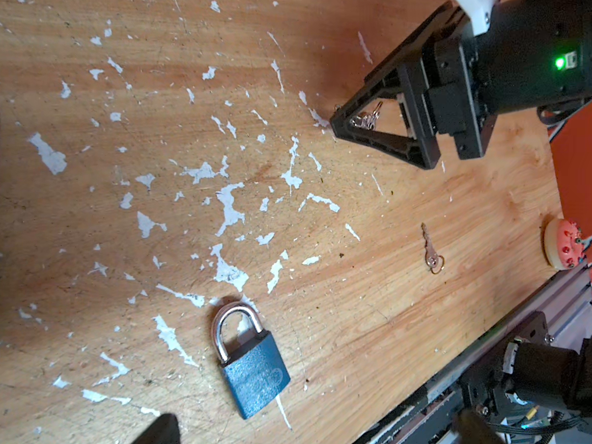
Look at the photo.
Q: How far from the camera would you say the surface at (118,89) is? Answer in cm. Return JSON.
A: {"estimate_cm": 20.1}
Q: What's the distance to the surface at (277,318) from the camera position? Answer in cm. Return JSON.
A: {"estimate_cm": 23.8}
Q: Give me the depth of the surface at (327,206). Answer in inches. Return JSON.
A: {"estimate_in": 10.7}
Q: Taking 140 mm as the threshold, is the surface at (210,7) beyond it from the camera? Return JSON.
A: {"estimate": true}
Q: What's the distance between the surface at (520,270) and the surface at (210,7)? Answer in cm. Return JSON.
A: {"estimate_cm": 44.2}
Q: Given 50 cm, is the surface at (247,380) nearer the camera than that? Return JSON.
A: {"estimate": true}
